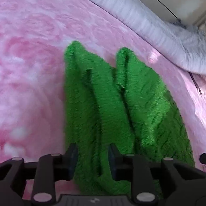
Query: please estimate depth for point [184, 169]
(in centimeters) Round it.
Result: 8 cm
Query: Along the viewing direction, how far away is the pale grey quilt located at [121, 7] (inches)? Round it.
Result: 28 in
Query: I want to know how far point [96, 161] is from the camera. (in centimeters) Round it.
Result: 18 cm
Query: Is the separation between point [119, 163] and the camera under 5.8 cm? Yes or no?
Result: No
